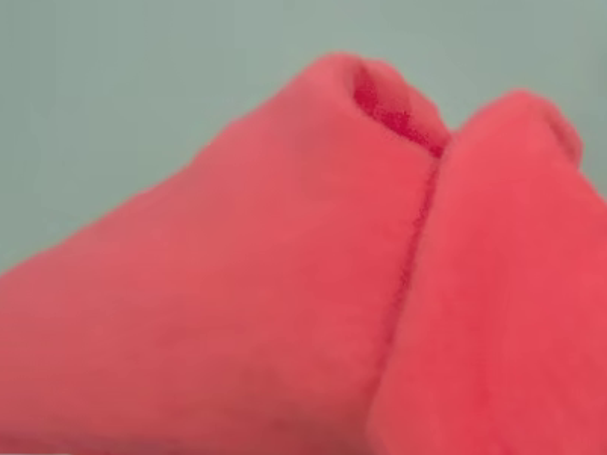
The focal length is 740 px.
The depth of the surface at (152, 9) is 18.5 inches.
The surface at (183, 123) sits 17.2 inches from the camera.
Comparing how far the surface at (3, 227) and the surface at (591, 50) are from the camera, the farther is the surface at (591, 50).
